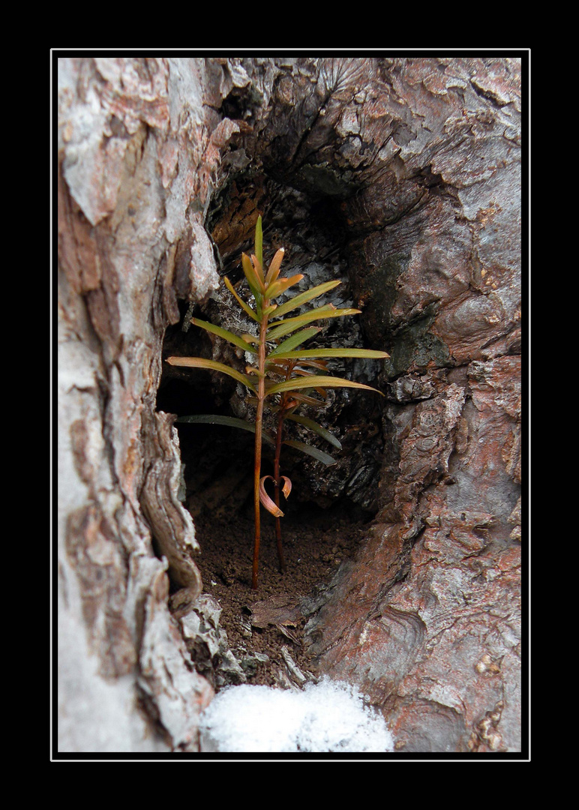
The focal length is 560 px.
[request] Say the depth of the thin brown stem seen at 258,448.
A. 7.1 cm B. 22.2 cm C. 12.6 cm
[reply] C
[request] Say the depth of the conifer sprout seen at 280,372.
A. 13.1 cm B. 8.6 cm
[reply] A
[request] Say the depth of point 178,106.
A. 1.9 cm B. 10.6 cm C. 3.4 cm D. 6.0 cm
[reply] B
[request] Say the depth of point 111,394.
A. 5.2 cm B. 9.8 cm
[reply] B
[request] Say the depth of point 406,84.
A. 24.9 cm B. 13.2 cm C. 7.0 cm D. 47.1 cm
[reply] B
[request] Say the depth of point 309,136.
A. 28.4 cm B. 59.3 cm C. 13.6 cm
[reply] C
